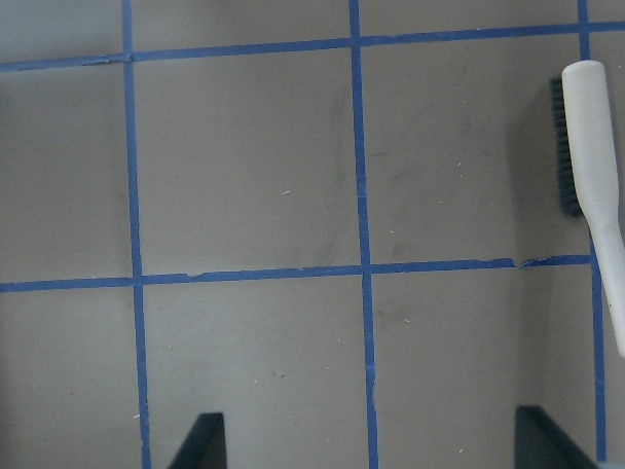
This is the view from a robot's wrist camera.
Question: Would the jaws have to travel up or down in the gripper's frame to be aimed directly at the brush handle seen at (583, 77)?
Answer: Up

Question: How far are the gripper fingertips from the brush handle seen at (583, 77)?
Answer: Approx. 16.2 inches

